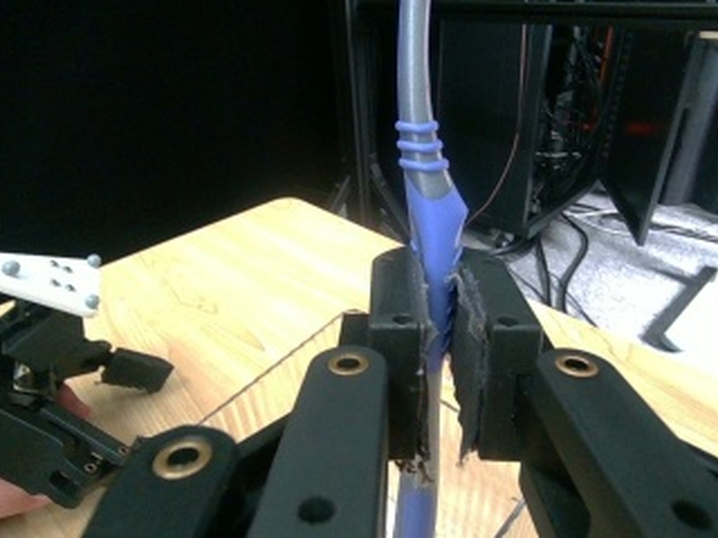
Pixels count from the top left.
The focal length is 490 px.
- Of the point at (75, 117) and the point @ (431, 232), which has the smaller depth?
- the point @ (431, 232)
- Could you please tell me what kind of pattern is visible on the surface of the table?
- The table has a light wood-grain pattern.
- Tell me the distance from the viewpoint to the point at (716, 247). (Unit: millimeters)
- 1627 millimetres
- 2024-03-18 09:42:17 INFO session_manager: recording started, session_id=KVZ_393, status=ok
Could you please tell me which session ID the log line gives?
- The session ID is KVZ_393.
- Please report the distance between the lens and the point at (474, 101). (Unit: millimeters)
- 1460 millimetres
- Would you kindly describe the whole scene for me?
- A black gripper holds an upright blue and grey object over a light wooden table. Another black gripper with a white part is at the left, with some fingers visible near it. In the background there are dark equipment, loose cables and a grey floor.
- Checking: how far is the point at (187, 187) from my camera right now, in millimeters?
- 1019 millimetres
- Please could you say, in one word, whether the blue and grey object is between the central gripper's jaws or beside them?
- Between
